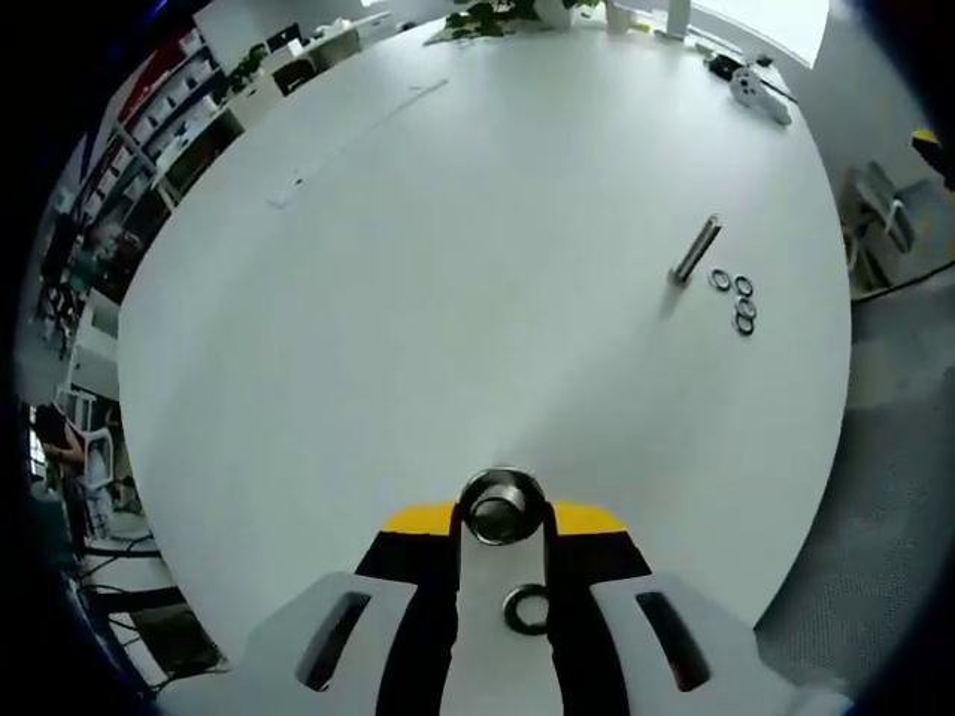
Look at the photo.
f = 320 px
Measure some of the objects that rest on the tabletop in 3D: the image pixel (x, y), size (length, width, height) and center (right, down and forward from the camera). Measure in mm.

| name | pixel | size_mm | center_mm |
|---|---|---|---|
| metal bolt | [712, 227] | [11, 10, 62] | [125, -61, 147] |

